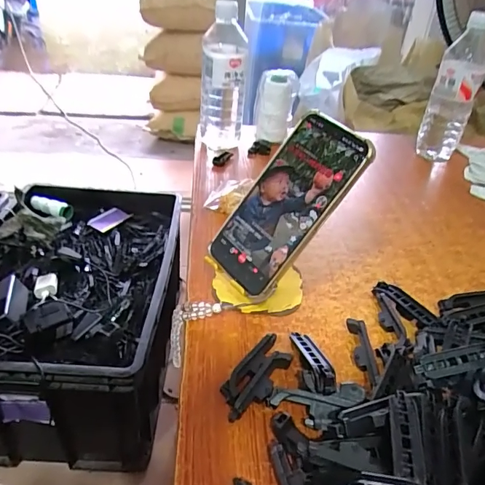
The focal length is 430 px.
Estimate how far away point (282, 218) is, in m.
0.390
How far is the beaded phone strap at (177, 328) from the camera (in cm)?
41.6
